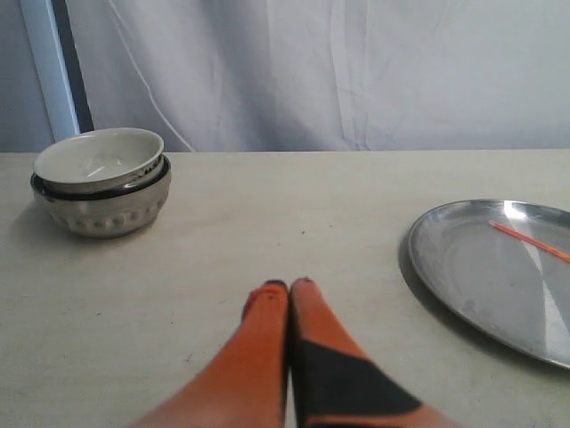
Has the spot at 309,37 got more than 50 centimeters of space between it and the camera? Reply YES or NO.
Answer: YES
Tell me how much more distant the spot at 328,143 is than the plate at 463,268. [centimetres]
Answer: Something like 31.4 centimeters.
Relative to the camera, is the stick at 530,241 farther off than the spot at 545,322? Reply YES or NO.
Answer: YES
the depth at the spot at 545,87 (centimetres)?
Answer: It's about 72.7 centimeters away.
